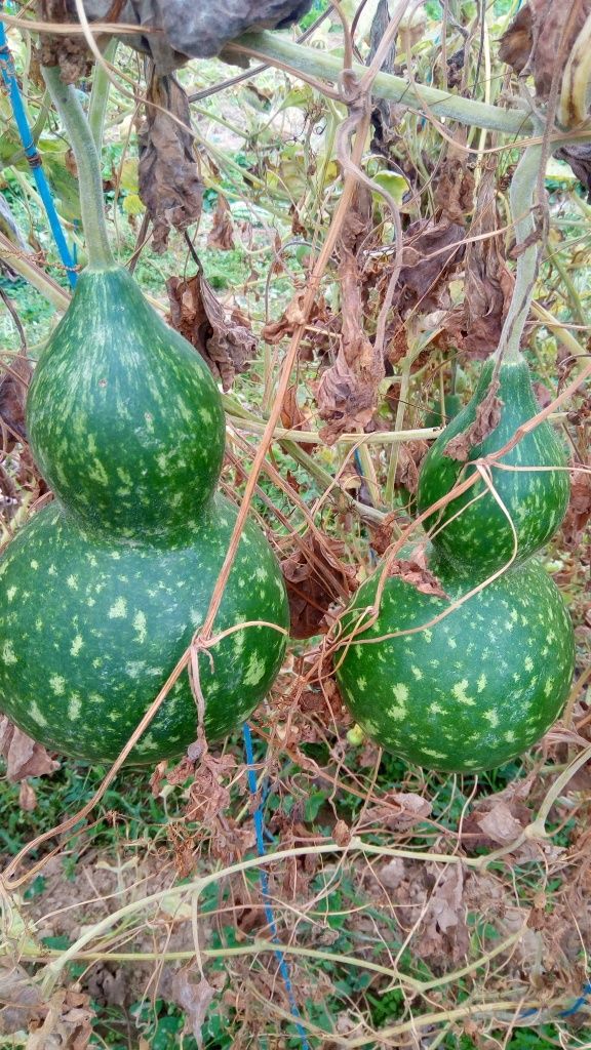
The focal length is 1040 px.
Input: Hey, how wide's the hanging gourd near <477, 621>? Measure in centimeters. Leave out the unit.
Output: 12.2
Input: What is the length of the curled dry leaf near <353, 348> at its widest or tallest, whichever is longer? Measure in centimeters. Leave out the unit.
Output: 13.4
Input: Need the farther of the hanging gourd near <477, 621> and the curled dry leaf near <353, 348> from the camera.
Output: hanging gourd
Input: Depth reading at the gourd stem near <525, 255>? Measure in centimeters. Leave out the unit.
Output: 53.9
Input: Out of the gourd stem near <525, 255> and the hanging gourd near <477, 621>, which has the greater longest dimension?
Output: hanging gourd
